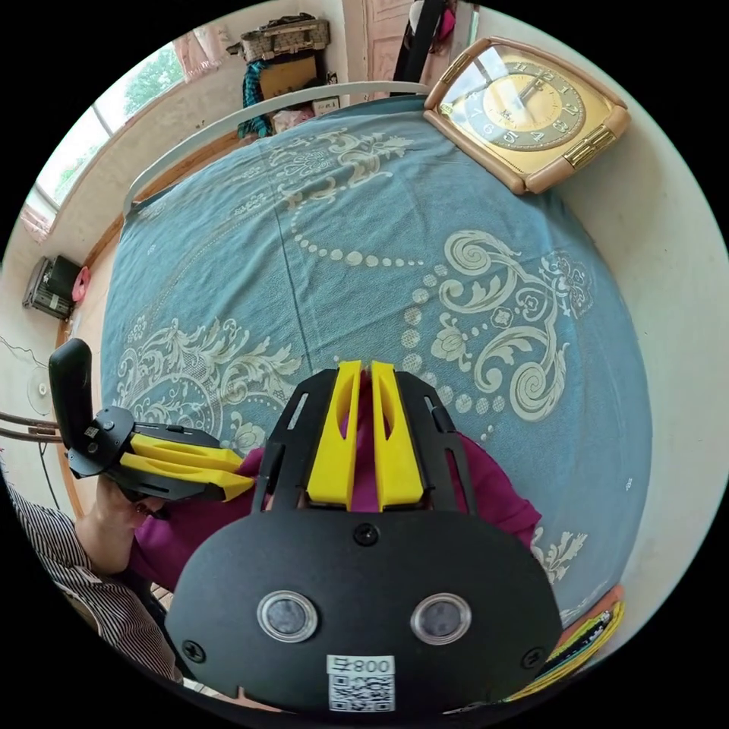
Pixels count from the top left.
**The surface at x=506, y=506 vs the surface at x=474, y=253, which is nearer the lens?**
the surface at x=506, y=506

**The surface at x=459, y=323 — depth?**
25.4 cm

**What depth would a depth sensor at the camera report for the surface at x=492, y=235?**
27.4 cm

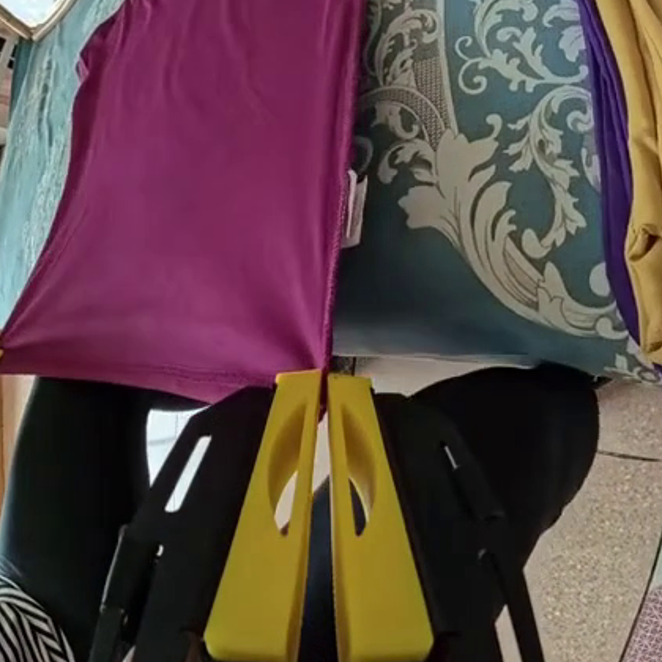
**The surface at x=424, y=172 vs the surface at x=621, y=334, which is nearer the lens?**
the surface at x=621, y=334

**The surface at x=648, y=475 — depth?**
71.9 cm

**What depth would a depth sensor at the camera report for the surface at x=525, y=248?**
27.0 cm

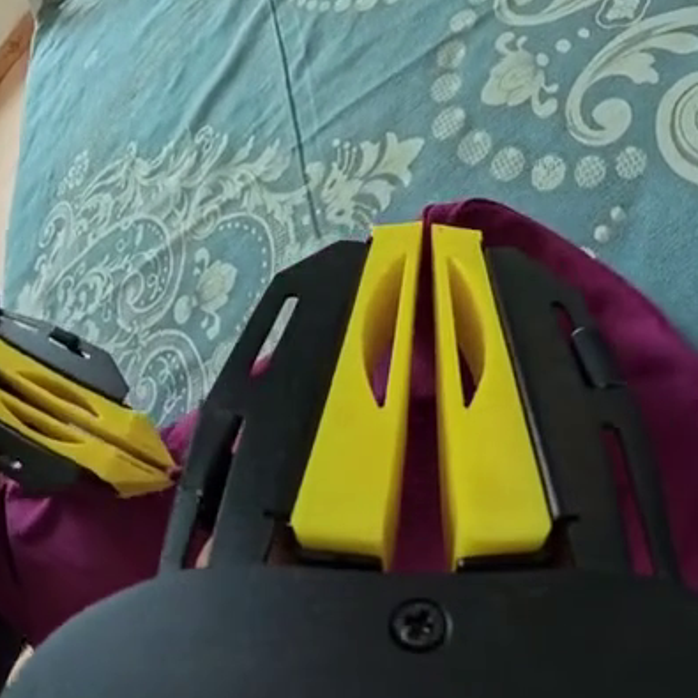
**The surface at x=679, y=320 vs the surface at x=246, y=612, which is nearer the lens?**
the surface at x=246, y=612

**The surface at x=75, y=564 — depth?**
44.9 cm

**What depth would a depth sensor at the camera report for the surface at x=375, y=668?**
4.9 cm

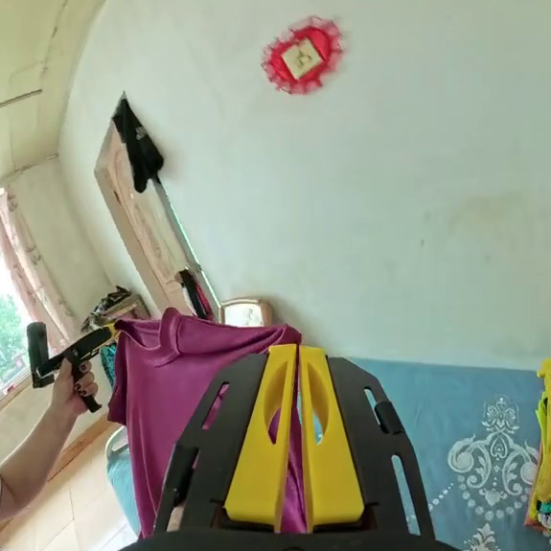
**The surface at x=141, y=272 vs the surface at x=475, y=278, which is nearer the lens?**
the surface at x=475, y=278

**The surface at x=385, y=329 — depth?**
107.6 cm

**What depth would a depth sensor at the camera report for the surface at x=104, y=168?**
271.8 cm

